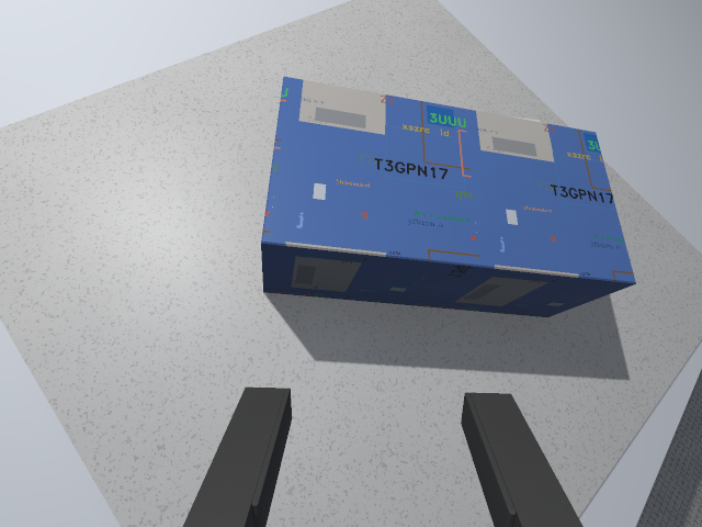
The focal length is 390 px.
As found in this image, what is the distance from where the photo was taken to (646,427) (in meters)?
0.275

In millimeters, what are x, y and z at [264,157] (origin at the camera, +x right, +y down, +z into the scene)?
(-66, -81, 296)

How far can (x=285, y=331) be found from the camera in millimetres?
250

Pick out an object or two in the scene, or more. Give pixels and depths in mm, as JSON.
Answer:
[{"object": "box", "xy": [436, 206], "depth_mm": 212}]

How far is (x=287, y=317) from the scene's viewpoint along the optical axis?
25.3 centimetres

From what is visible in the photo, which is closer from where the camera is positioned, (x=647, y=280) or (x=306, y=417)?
(x=306, y=417)

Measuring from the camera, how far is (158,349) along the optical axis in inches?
9.11

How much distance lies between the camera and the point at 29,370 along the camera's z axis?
21.7 cm

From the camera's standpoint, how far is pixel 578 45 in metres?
0.432

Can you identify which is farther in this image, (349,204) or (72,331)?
(72,331)

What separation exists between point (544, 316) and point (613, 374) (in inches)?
2.52

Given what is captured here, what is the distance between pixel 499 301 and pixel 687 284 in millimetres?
200

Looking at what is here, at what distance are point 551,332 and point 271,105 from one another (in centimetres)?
28.0

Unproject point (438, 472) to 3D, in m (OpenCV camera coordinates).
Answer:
(0.053, 0.127, 0.235)

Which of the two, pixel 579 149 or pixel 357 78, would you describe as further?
pixel 357 78

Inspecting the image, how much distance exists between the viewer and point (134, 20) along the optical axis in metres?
0.325

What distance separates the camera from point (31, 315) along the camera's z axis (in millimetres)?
225

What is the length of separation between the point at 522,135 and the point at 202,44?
0.890 feet
